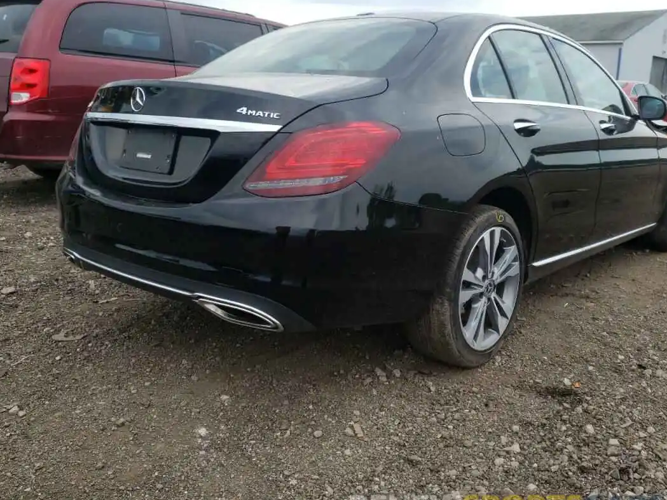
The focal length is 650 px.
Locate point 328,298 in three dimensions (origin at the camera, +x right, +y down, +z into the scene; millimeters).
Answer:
(-16, 165, 2196)

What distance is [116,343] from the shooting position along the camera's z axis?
299 cm

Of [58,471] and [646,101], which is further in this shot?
[646,101]

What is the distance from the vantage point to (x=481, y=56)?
287 centimetres

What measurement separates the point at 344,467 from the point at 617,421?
1068mm

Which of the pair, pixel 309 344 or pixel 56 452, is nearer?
pixel 56 452

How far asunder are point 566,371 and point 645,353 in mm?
490

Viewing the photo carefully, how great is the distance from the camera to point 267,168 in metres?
2.14

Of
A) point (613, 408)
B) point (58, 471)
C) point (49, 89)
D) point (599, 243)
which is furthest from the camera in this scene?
point (49, 89)

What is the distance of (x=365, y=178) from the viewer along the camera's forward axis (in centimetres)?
216

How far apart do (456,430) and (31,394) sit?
5.36 ft

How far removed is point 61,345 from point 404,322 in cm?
155

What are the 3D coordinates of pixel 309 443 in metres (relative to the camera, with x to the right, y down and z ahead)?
(-0.08, 0.67, 2.28)

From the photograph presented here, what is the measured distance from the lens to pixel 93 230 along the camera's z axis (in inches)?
101

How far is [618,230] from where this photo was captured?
392 centimetres

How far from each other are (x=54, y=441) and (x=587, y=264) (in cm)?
349

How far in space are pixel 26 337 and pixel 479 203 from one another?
2133mm

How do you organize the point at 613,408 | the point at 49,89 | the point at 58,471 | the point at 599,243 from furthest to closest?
the point at 49,89 → the point at 599,243 → the point at 613,408 → the point at 58,471

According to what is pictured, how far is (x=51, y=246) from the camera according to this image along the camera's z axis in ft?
14.3

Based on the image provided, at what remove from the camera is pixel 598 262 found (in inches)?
177

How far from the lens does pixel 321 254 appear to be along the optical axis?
2.13 m

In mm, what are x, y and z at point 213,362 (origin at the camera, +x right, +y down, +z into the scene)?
(-507, 478, 2798)

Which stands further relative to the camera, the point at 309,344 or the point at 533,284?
the point at 533,284
